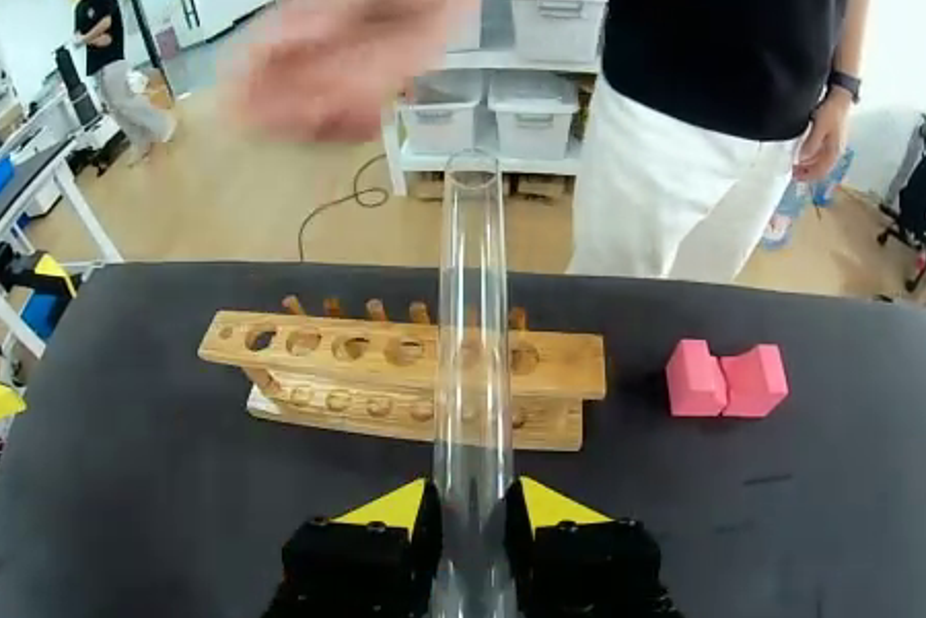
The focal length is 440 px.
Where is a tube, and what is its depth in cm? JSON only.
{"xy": [474, 608], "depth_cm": 9.3}
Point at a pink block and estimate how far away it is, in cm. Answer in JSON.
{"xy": [698, 390], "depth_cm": 26.2}
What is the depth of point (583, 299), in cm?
35.3
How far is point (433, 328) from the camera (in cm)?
23.6
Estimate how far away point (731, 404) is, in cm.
27.6
